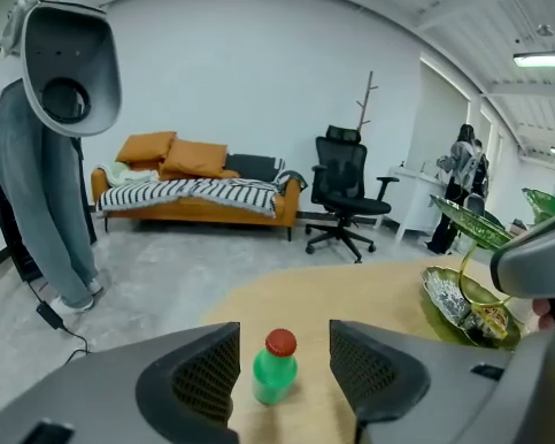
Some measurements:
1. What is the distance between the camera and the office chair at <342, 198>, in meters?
About 1.171 meters.
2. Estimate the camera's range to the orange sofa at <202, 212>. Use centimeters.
About 124.1 centimeters.
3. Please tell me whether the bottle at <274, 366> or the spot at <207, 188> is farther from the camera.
The spot at <207, 188>.
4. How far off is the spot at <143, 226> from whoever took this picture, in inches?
About 56.7 inches.
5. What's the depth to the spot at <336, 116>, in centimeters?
About 173.2 centimeters.
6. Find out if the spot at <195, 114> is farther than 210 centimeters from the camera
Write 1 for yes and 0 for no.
0
